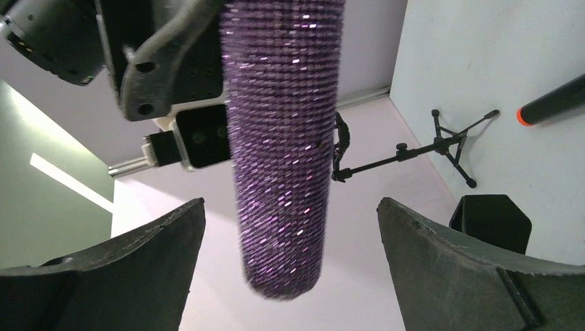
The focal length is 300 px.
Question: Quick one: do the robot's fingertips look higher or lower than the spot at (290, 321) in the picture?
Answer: higher

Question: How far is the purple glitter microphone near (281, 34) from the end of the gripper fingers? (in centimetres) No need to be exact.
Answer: 9

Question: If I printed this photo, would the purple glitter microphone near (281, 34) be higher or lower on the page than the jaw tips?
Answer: higher

